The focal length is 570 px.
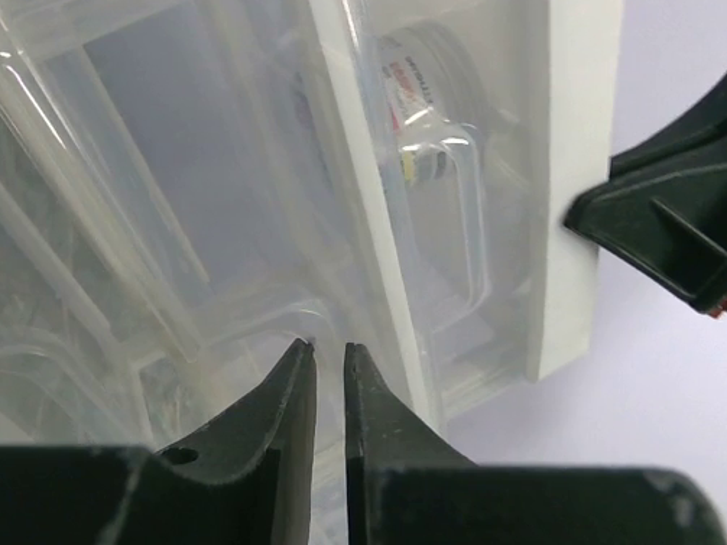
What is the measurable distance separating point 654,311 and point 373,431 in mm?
537

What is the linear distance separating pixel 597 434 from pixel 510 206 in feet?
1.521

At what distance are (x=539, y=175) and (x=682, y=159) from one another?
2.44 inches

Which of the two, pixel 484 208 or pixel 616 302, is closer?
pixel 484 208

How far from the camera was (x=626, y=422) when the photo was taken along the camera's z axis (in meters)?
0.585

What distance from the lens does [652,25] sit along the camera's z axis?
0.470 metres

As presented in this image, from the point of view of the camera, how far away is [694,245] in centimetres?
22.9

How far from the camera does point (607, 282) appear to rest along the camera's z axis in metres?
0.535

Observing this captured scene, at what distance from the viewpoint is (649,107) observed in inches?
19.32

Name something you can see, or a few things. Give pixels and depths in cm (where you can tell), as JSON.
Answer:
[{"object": "clear drawer", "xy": [185, 152]}, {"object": "small labelled bottle", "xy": [424, 80], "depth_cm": 19.3}]

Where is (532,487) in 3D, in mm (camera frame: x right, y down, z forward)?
(10, 12, 32)

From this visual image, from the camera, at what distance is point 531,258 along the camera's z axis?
220 millimetres

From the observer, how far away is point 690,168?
20.8 centimetres

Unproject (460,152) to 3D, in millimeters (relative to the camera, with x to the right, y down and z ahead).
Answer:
(34, -42, 202)

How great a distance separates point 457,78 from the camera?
194 mm

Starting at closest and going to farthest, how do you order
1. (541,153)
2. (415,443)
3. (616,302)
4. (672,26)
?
(415,443), (541,153), (672,26), (616,302)

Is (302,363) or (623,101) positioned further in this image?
(623,101)

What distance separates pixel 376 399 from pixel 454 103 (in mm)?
128
